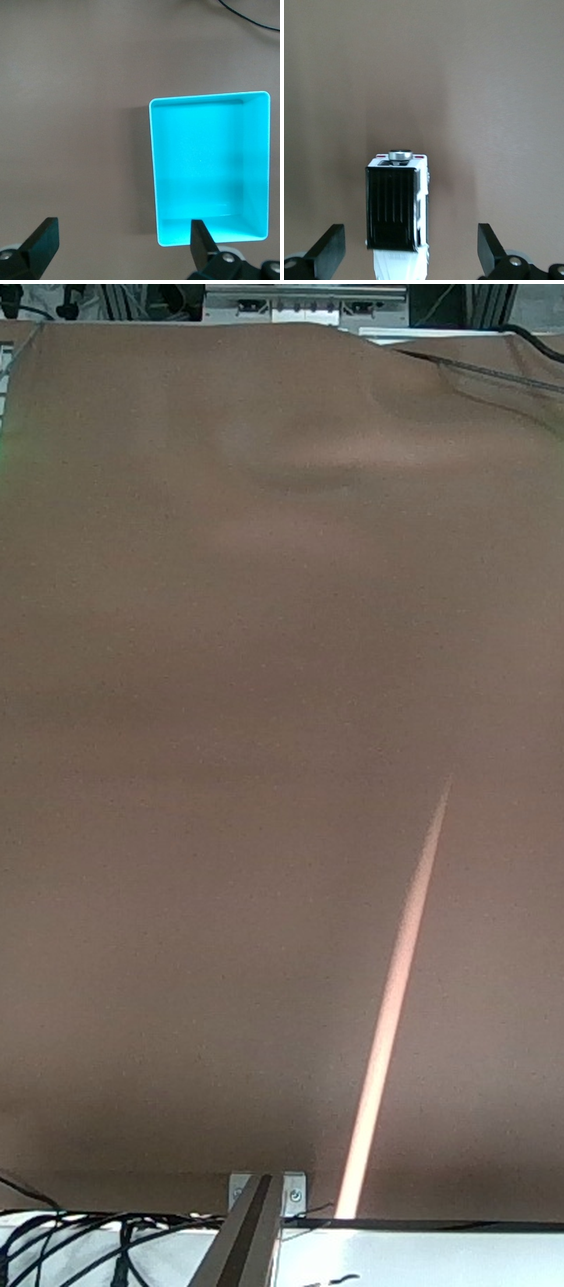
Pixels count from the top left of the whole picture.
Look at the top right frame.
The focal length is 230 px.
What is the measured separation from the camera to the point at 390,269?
0.633 feet

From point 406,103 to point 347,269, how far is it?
0.19 metres

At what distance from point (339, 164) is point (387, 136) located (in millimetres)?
60

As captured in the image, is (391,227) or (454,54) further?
(454,54)

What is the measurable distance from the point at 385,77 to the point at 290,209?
0.18m

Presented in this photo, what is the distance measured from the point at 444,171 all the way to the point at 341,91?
13.3 cm

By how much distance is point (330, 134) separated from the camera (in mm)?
237

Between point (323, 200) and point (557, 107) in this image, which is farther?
point (323, 200)

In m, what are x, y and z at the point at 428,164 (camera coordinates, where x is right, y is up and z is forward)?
(0.005, -0.024, 0.225)

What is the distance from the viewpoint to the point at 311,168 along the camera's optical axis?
0.24 meters

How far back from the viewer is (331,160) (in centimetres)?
23.8

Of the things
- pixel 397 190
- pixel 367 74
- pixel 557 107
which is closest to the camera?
pixel 397 190

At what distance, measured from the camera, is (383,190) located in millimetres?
177

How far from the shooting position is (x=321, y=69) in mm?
234

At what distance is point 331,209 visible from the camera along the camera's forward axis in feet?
0.79

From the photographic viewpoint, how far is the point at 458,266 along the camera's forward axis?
0.23 m

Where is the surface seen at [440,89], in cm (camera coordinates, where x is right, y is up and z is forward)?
(1.6, 4.9, 22.0)
